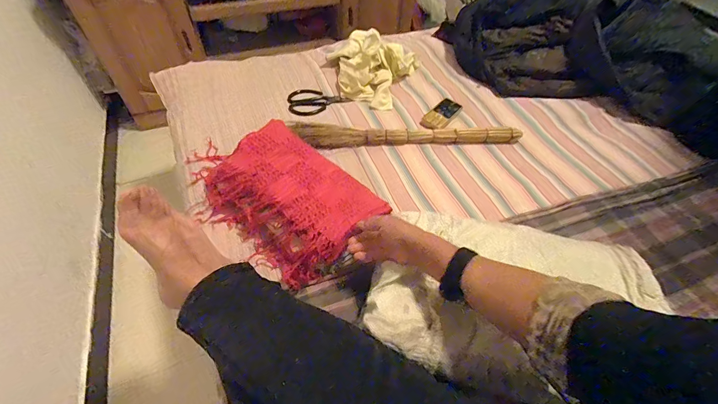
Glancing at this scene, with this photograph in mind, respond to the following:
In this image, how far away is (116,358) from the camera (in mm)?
954

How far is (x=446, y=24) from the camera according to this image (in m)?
1.075

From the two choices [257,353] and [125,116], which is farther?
[125,116]

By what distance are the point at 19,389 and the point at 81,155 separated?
860 mm

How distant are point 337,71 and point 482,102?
408 mm

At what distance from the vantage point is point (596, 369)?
31.4cm

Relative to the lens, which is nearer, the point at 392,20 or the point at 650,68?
the point at 650,68

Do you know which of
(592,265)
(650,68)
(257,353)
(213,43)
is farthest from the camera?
(213,43)

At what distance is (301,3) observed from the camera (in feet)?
4.709

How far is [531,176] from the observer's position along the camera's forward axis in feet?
2.578

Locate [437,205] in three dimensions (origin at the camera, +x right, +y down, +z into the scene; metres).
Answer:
(0.164, 0.008, 0.722)

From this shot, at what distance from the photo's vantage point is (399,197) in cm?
74.7

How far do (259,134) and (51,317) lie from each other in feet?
2.242

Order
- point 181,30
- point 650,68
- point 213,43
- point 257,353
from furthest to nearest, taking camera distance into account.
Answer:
point 213,43
point 181,30
point 650,68
point 257,353

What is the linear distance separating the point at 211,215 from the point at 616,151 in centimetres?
98.0

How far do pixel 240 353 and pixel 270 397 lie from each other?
0.070 m

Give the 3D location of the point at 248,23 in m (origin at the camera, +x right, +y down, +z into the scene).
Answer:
(-0.466, -0.751, 1.462)

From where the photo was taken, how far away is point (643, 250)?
0.702 meters

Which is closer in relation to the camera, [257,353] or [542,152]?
[257,353]

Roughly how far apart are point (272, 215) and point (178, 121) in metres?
0.429

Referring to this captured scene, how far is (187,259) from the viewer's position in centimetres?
54.4

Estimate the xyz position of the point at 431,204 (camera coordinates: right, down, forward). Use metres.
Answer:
(0.152, 0.006, 0.728)

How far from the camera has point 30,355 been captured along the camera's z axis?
75.5 cm
